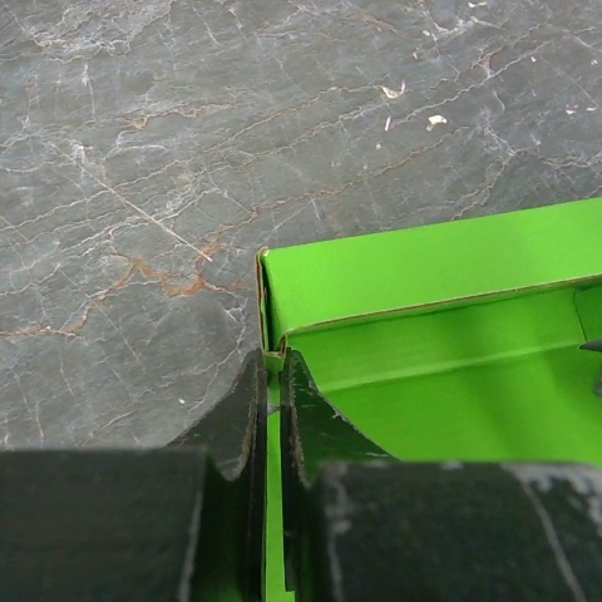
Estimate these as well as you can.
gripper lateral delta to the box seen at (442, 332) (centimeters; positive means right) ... 6.2
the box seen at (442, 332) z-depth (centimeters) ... 18.6
